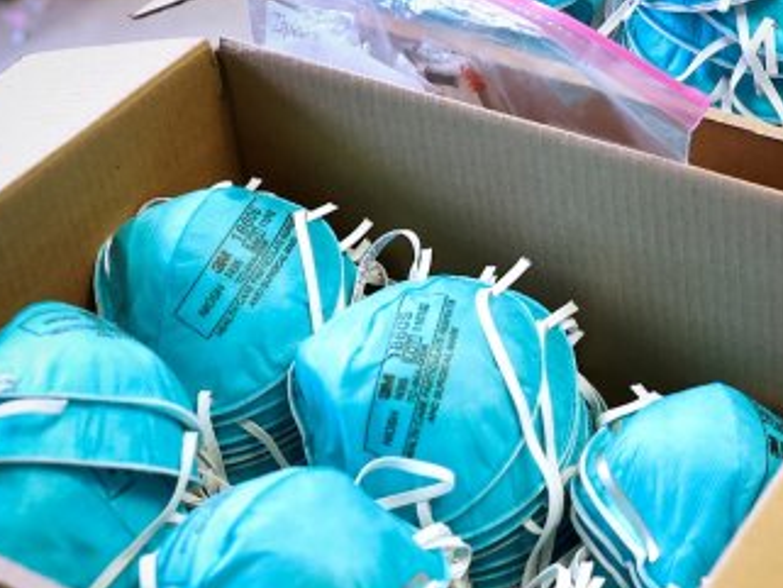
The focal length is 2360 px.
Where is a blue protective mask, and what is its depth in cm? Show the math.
Pixel: (454, 413)
Edge pixels: (350, 308), (559, 528)
Size in the image = sqrt((559 - 350)^2 + (528 - 308)^2) = 303 px
Real size ≈ 14.1 cm
Distance = focal length * real size / size in the image = 2360 * 14.1 / 303 = 109.8 cm
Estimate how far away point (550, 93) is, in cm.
124.1
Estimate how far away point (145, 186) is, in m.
1.203
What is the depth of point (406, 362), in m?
1.091
